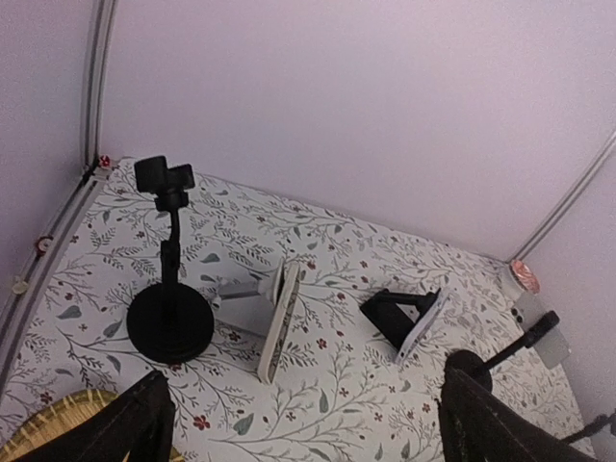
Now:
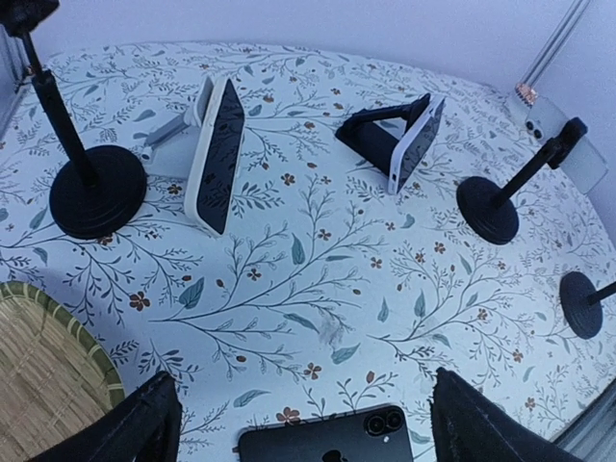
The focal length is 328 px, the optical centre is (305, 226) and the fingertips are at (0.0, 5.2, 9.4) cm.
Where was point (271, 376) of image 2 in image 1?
out of view
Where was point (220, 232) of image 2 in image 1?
[271, 381]
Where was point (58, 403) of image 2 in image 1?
out of view
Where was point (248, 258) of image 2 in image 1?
[288, 403]
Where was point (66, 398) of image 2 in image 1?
out of view
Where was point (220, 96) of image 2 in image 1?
[293, 283]
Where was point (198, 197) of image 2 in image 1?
[271, 359]
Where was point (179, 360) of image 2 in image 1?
out of view
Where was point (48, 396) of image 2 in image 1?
out of view
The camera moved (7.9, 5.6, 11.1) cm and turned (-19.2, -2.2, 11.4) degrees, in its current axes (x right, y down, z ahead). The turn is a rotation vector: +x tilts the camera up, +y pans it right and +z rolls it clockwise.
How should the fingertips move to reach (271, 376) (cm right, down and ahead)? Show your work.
Same point in image 1: out of view, so can't triangulate
Depth by eye ~ 25.5 cm
Right of the camera ~ -2.8 cm
Down from the camera ~ 12.6 cm
From the fingertips = (right, down, depth) - fingertips = (-2.8, 12.6, 25.5) - (0.0, 5.2, 9.4) = (-2.8, 7.4, 16.1) cm
Is that point where the fingertips would close? no
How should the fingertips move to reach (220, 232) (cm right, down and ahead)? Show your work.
Same point in image 1: (271, 381)
Lens distortion: large, but it mostly cancels out here
With the camera's turn undone = (271, 381) rotated by (19.2, 2.2, -11.4) degrees = (304, 264)
Parallax in x = 304 - 220 = 84 px
Pixels from centre = 304 - 305 = -1 px
Depth = (focal length * move right - pixels from centre * move ahead) / parallax = (328 * 7.9 - (-1) * 11.1) / 84 = (2591.2 - (-11.1)) / 84 = 2602.3 / 84 = 31.0 cm
Right of the camera = (x - centre x) * depth / focal length = (220 - 305) * 31.0 / 328 = -8.0 cm
Down from the camera = (y - centre y) * depth / focal length = (232 - 226) * 31.0 / 328 = 0.6 cm
From the fingertips = (right, down, depth) - fingertips = (-8.0, 0.6, 31.0) - (0.0, 5.2, 9.4) = (-8.0, -4.6, 21.6) cm
Is that point where the fingertips would close? no
